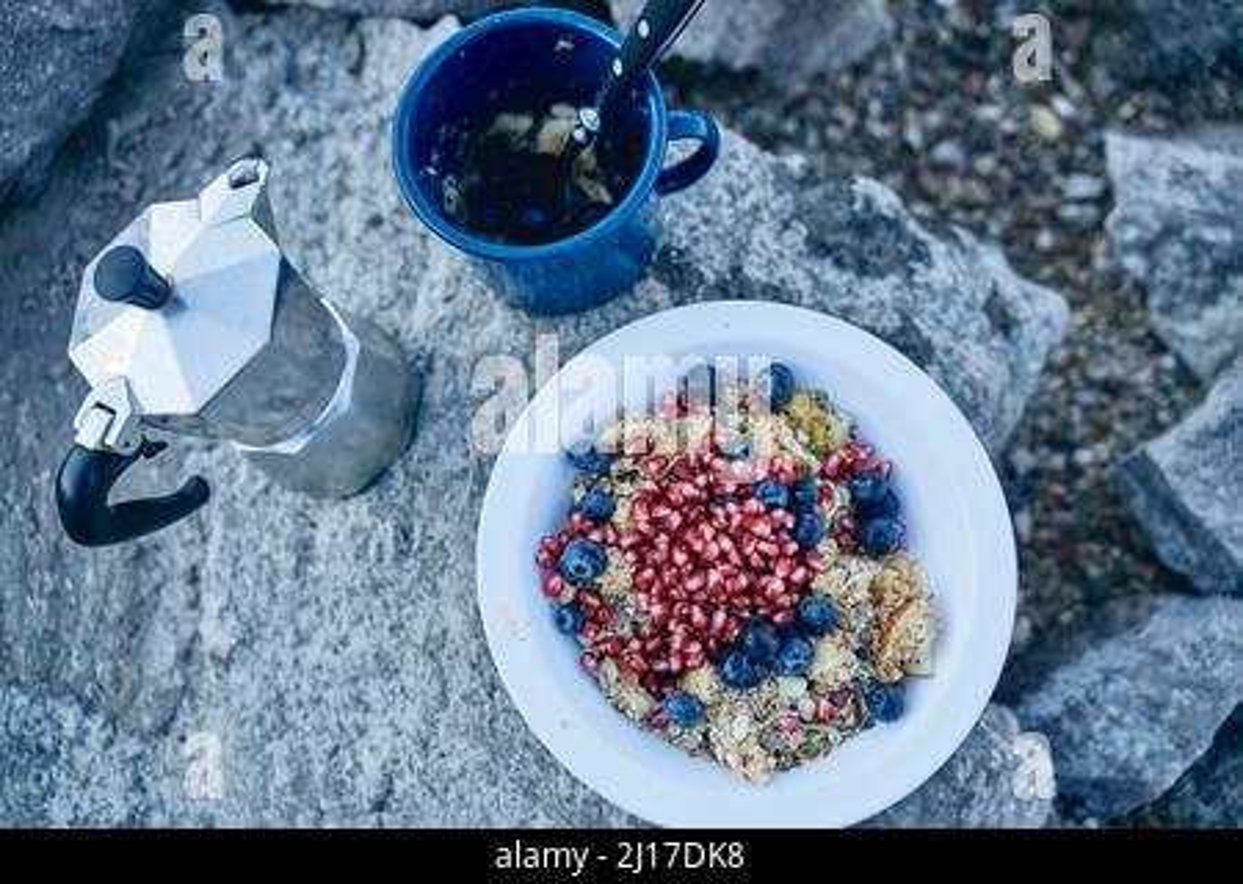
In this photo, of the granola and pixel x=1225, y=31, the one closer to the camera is the granola.
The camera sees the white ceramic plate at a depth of 88.3 centimeters.
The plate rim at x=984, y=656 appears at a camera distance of 86.6 centimeters.
